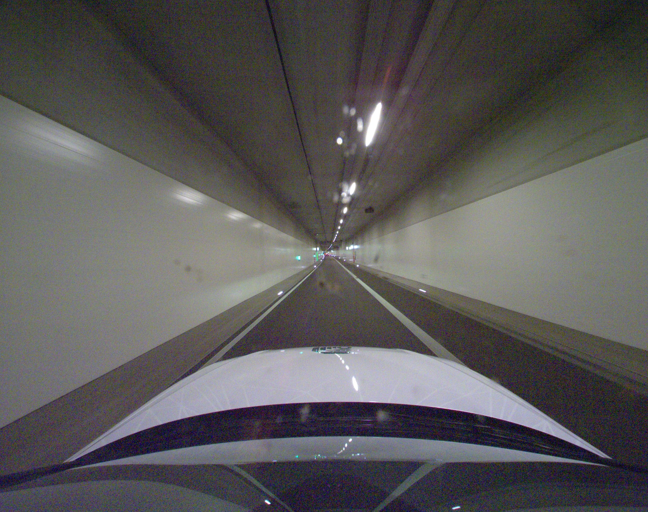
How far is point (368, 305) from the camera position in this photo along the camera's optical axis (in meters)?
7.14

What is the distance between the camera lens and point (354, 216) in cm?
2277

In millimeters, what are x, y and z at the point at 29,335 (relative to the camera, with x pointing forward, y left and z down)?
(2364, 2915, 779)

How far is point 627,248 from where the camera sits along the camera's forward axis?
370 cm

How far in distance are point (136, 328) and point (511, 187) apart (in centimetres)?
819

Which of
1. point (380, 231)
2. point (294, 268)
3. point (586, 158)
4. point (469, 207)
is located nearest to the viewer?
point (586, 158)

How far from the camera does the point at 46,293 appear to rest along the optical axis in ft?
8.36

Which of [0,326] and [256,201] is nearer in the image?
[0,326]

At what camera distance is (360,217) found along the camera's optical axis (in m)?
23.4

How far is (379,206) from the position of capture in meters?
18.2

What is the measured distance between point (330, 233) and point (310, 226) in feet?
40.2

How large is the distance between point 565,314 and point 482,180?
4.01 m

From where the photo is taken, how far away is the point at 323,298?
8414 millimetres

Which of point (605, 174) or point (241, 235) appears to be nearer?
point (605, 174)

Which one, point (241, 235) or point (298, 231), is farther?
point (298, 231)

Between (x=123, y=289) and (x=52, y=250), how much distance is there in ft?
3.34

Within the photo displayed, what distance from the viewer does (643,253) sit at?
3514mm

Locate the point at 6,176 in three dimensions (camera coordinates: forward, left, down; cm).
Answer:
(227, 301, -72)

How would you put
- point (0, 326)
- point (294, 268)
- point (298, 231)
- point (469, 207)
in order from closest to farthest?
point (0, 326) < point (469, 207) < point (294, 268) < point (298, 231)

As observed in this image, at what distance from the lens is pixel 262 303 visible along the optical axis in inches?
299

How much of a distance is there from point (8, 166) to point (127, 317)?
2097 mm

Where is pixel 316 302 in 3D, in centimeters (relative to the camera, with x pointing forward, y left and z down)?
(771, 37, 151)

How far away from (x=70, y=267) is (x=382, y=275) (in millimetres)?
15715
